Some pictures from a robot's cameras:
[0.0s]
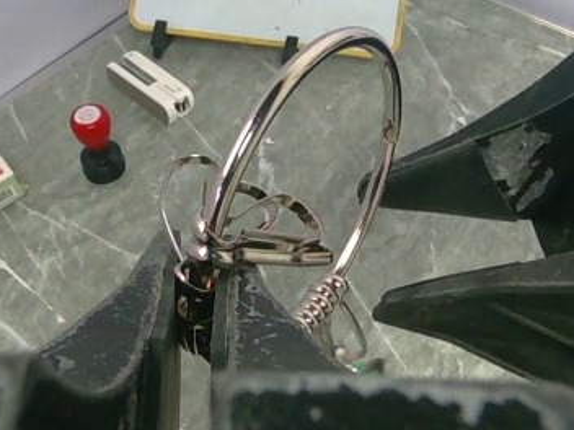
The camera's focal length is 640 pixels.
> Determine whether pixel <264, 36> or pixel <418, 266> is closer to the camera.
pixel <418, 266>
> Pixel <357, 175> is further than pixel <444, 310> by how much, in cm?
39.8
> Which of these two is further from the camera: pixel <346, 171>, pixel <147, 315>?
pixel <346, 171>
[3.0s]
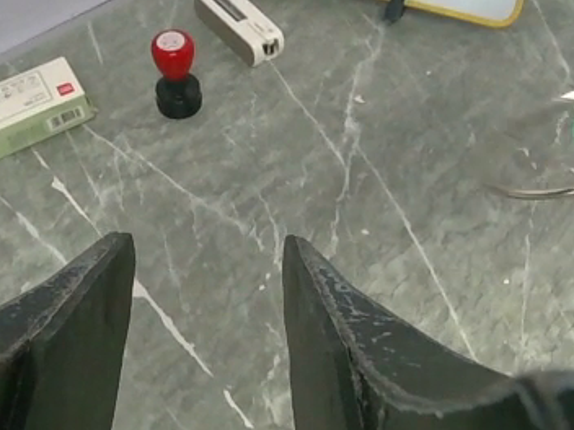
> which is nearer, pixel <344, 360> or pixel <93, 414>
pixel <344, 360>
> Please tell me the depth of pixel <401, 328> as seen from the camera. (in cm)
9.5
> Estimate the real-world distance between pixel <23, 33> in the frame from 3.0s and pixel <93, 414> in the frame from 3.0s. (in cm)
60.6
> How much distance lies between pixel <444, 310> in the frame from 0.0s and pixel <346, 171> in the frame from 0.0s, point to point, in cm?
40.7
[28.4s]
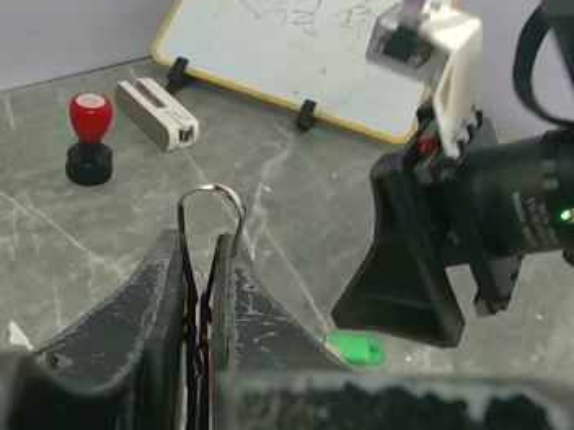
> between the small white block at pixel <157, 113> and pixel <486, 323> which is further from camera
small white block at pixel <157, 113>
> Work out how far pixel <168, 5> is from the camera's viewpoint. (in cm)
75.3
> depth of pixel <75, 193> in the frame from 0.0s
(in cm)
58.9
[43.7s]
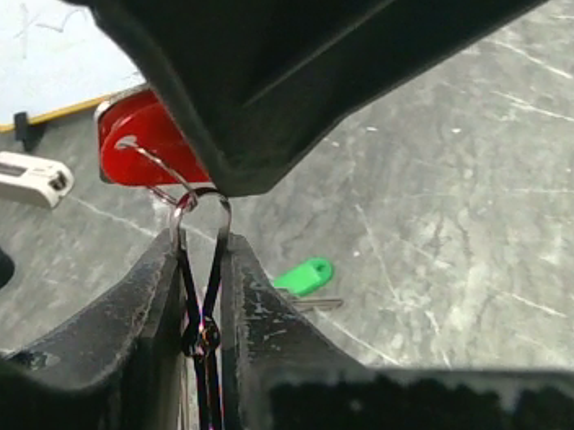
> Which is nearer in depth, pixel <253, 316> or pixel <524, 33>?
pixel <253, 316>
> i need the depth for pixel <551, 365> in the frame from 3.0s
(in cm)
45.2
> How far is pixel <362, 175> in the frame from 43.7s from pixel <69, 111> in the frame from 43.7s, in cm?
32.0
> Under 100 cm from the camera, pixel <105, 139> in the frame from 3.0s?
Yes
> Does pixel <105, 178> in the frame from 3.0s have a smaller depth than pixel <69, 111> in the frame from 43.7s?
Yes
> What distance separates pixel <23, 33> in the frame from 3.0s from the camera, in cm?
62.1
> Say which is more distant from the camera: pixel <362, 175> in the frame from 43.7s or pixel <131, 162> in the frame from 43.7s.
pixel <362, 175> in the frame from 43.7s
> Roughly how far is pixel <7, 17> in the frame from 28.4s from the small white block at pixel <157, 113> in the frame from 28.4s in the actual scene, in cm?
18.9
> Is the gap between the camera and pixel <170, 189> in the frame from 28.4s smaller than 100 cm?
Yes
